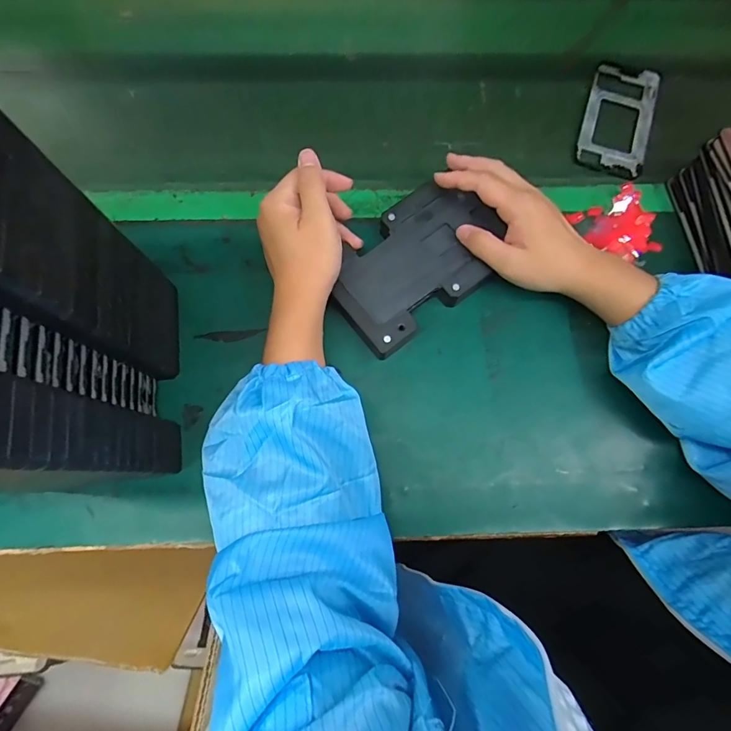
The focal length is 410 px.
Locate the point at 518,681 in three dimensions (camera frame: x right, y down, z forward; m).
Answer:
(0.087, 0.179, 0.231)

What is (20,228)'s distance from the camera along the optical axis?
206 mm

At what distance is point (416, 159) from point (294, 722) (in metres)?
0.479

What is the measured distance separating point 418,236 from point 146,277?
0.805 ft

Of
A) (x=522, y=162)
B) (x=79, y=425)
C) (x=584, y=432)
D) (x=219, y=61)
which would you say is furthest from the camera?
(x=219, y=61)

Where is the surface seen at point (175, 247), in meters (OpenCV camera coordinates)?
(-0.191, -0.119, 0.409)

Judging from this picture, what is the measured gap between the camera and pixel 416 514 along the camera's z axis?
0.348 metres

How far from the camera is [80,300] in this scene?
0.248 meters

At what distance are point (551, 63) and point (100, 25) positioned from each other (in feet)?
1.943

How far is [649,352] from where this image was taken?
1.162 feet

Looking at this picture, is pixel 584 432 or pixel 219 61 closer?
pixel 584 432

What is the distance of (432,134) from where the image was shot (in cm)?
46.2

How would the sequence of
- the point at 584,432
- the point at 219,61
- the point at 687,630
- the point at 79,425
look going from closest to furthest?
the point at 79,425, the point at 687,630, the point at 584,432, the point at 219,61

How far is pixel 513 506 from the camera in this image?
0.343 metres

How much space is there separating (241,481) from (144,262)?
0.195 meters

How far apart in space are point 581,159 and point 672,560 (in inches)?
16.02

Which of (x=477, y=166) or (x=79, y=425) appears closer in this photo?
(x=79, y=425)

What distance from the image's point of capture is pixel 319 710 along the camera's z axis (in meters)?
0.197

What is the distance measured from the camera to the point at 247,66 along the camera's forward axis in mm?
506

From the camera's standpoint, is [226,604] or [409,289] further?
[409,289]

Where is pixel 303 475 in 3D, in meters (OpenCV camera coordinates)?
(-0.044, 0.078, 0.287)

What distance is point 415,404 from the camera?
36.8cm

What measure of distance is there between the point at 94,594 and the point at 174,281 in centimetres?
32.3
